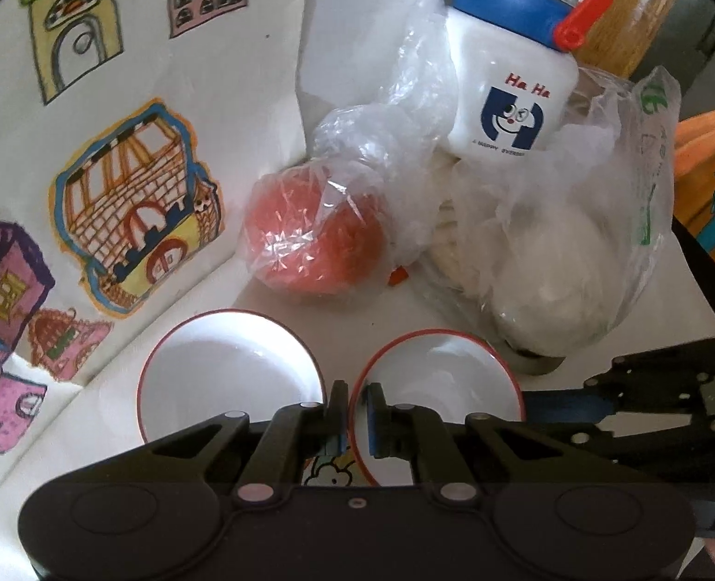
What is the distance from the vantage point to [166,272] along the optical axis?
0.165 m

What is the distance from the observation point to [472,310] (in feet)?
0.630

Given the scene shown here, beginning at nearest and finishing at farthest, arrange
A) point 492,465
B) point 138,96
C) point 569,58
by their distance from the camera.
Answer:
1. point 492,465
2. point 138,96
3. point 569,58

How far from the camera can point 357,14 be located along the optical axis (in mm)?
142

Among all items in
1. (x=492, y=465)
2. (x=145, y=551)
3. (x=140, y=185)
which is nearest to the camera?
(x=145, y=551)

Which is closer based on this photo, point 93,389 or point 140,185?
point 140,185

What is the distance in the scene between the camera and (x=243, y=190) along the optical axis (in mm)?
174

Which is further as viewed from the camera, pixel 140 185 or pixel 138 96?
pixel 140 185

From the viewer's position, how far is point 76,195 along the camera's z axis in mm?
97

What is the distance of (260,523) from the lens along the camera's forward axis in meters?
0.048

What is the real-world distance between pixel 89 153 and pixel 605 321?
0.821ft

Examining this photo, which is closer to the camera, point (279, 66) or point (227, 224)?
point (279, 66)

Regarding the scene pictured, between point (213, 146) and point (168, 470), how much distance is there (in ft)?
0.454

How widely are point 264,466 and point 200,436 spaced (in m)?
0.027

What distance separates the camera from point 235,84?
128 millimetres

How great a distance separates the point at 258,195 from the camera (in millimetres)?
153

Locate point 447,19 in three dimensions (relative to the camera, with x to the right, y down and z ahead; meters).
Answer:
(0.053, -0.163, 0.155)

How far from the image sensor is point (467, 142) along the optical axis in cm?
19.7

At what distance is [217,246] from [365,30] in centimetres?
15.1

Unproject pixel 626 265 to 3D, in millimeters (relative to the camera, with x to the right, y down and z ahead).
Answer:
(148, -16, 148)

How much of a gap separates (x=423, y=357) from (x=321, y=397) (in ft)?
0.191

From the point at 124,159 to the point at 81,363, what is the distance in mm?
115

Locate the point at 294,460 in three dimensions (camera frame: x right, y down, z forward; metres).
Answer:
(-0.015, 0.041, 0.075)
